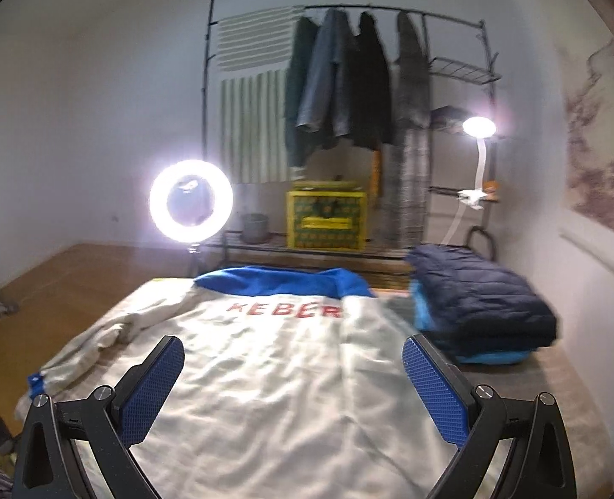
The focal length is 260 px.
Estimate the real-world distance between pixel x=283, y=262 and pixel x=295, y=464. (in centimetres) Just the number. Answer: 102.6
Pixel x=283, y=262 — depth? (in centimetres) Just the number. Answer: 124.7
depth of pixel x=307, y=350
(in centimetres) Just the number. Answer: 46.7
Which is closer to the camera if you compare pixel x=273, y=107 and pixel x=513, y=263? Answer: pixel x=273, y=107
What distance separates pixel x=307, y=350 from pixel x=248, y=465? (in centimetres) Just the number. Answer: 25.3
In terms of depth, which comes first from the camera: pixel x=274, y=296 or pixel x=248, y=465? Answer: pixel x=248, y=465
How far apart are pixel x=513, y=263 and pixel x=274, y=296 in real space, point to point? (in centimetres) Just the number. Answer: 150.0
How far does pixel x=295, y=464 lie from the point of view of this shot? (in centimetres) Just the number. Answer: 24.8
